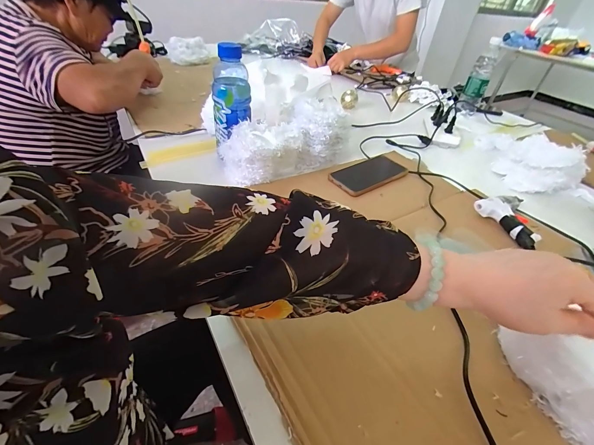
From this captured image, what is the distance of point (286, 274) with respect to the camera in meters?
0.22

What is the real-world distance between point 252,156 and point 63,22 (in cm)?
70.3

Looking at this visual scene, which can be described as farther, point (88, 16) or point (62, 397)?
point (88, 16)

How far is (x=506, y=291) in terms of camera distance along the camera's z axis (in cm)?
22.6

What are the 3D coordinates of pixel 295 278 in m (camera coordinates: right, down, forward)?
(-0.001, 0.042, 0.215)

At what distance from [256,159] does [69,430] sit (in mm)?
421

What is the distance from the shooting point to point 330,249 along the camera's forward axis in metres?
0.22

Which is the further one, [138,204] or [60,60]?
[60,60]

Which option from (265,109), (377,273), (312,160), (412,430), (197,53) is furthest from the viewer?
(197,53)

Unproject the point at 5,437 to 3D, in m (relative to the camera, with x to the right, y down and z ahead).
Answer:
(-0.145, 0.107, 0.143)

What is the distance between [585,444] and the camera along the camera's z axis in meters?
0.26

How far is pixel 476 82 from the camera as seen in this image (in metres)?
0.97

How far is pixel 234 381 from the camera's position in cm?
27.8

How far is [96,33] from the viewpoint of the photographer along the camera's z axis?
2.722ft

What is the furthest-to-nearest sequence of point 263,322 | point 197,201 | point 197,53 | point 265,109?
1. point 197,53
2. point 265,109
3. point 263,322
4. point 197,201

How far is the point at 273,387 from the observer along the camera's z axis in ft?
0.90

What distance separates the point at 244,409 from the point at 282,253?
0.16m

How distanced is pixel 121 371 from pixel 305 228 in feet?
0.63

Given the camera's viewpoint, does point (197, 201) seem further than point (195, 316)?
No

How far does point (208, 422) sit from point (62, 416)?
2.924ft

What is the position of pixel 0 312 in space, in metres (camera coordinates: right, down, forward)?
(-0.129, 0.039, 0.125)

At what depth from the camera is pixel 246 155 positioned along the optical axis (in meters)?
0.51

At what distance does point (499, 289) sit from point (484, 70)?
3.422 ft
